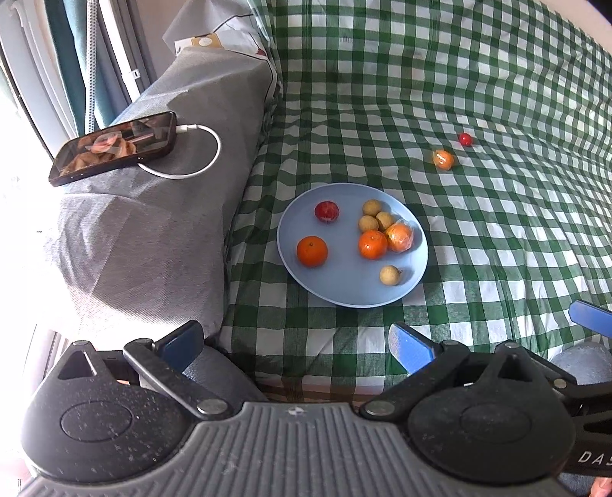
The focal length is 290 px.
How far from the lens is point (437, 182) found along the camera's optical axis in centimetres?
44.1

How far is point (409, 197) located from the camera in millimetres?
420

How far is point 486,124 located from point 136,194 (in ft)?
2.448

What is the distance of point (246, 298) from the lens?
318mm

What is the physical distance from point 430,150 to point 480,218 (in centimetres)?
17.1

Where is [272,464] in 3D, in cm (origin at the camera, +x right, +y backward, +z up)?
(-0.5, -4.3, -3.9)

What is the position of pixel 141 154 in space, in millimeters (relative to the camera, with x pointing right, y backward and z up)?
(-149, -230, 96)

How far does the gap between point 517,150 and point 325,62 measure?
0.507m

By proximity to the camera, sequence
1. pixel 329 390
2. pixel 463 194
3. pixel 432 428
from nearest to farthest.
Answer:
pixel 432 428
pixel 329 390
pixel 463 194

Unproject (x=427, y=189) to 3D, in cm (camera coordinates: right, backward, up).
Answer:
(21.5, -43.1, 10.9)

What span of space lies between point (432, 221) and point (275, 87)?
0.394 m

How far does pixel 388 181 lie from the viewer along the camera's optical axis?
43.9cm

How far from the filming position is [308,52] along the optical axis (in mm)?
519

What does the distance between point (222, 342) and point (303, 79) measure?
57.4 cm

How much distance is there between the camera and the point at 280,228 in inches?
13.73

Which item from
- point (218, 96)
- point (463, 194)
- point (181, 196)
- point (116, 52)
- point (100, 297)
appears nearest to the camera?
point (100, 297)

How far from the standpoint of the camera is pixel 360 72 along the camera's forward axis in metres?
0.545

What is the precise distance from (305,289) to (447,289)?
0.183 meters

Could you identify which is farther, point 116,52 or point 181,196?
point 116,52

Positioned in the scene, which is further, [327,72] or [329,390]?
[327,72]

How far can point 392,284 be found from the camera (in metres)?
0.320

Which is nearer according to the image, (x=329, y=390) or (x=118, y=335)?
(x=118, y=335)

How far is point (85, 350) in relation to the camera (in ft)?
0.247
